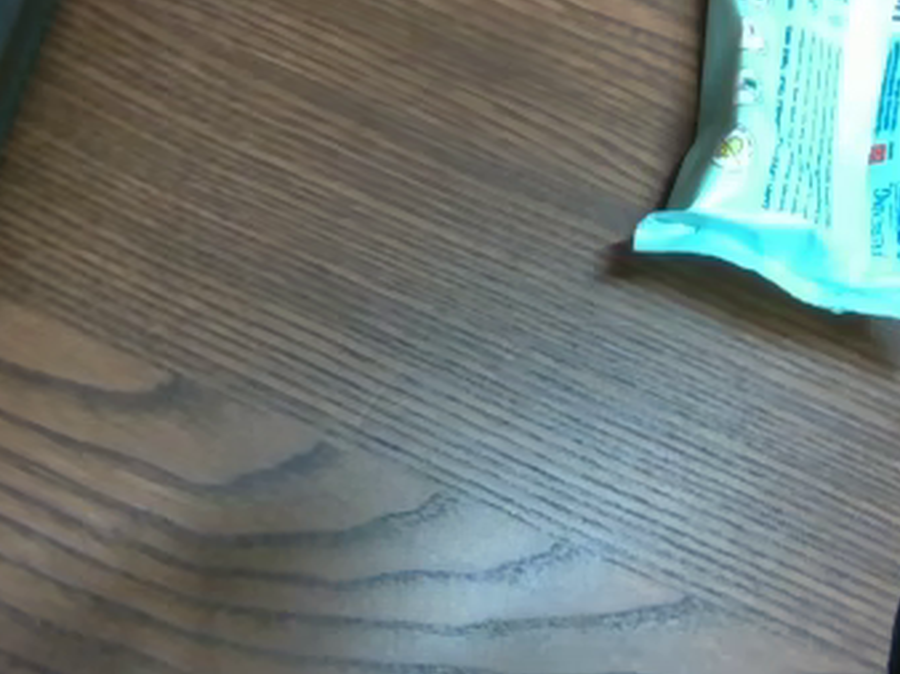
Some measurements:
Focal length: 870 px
end effector line-up move for the teal packet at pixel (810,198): 9.5 centimetres right; 0.3 centimetres up
